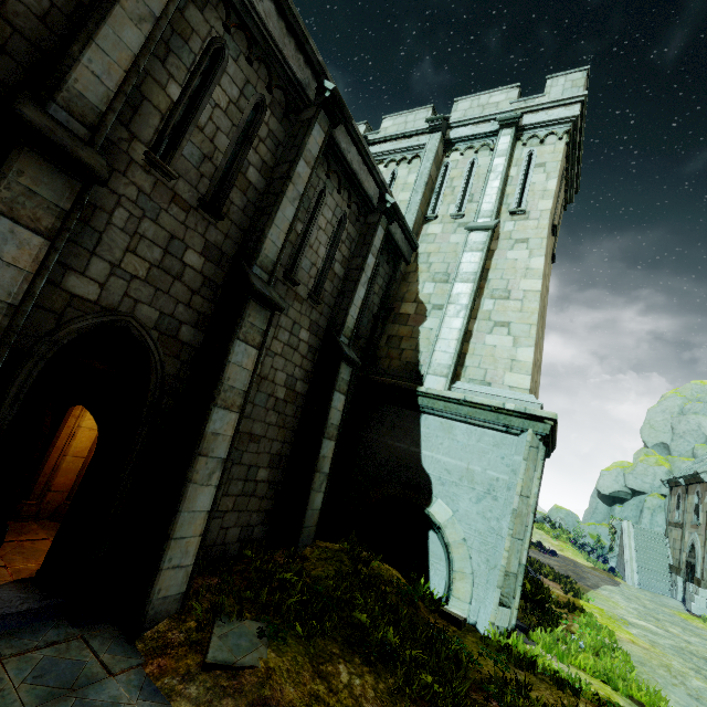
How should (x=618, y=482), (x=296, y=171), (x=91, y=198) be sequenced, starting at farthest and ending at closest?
(x=618, y=482) → (x=296, y=171) → (x=91, y=198)

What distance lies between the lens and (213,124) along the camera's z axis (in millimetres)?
5898

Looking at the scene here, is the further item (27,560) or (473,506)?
(473,506)

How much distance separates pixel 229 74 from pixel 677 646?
19.0 metres

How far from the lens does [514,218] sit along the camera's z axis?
36.9 feet

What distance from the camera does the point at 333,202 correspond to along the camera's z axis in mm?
8781

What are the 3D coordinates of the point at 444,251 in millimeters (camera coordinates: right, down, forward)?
(3078, -3451, 11938)

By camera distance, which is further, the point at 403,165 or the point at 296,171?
the point at 403,165

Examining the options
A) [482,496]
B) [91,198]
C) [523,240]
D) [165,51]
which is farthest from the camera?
[523,240]

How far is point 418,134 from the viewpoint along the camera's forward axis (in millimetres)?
14242

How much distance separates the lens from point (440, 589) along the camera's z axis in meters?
8.38

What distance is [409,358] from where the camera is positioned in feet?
35.4

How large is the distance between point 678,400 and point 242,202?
47214mm

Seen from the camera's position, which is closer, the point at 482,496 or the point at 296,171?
the point at 296,171

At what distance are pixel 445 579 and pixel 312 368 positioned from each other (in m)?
5.97

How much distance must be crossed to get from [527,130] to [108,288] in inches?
534

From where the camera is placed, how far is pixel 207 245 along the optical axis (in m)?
6.09

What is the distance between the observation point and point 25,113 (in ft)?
11.1

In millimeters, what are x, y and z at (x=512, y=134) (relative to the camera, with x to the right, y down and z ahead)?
(5385, -7449, 12008)

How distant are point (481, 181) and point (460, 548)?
11484 mm

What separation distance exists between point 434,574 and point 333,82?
11493mm

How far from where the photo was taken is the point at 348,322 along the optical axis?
9266mm

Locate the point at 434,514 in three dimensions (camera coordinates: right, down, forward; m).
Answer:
(1.99, 3.95, 8.68)
